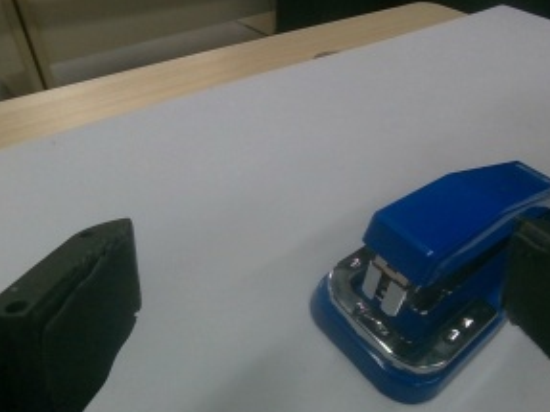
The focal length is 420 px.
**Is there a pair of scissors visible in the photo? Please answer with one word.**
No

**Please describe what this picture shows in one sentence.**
A blue stapler-like device with a shiny metal base plate rests on a white surface with a wooden edge, between the two black fingers of a gripper.

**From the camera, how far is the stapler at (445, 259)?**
Somewhere near 0.119m.

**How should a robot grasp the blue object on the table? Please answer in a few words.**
Grip its sides without pressing down.

